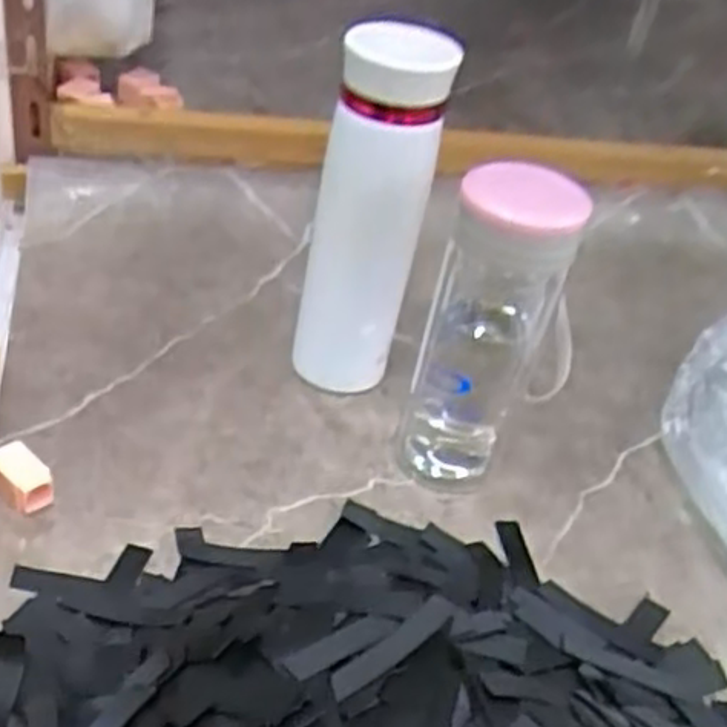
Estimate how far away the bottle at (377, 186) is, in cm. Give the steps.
Edge pixels: (410, 23), (324, 391)
True span ≈ 23.6 cm
Span in pixels = √((410 - 324)² + (391 - 23)²) = 378 px
Focal length ≈ 960 px
Distance = focal length × true span / span in pixels = 960 × 23.6 / 378 = 59.9 cm
